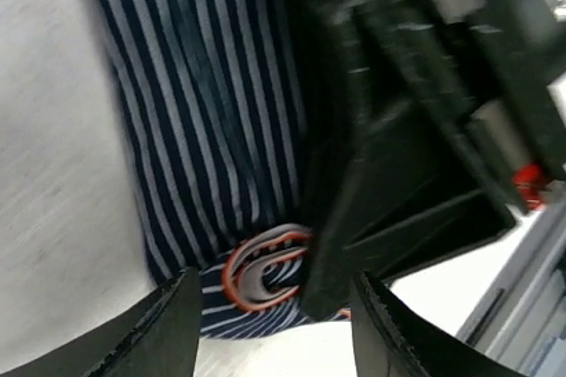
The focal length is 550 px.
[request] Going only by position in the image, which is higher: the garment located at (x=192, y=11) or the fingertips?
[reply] The garment located at (x=192, y=11) is higher in the image.
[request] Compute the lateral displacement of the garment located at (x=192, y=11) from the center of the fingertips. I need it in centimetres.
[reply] For the garment: 3.0cm to the left.
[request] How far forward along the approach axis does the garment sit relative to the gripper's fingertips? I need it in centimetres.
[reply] 8.1cm along the approach axis.
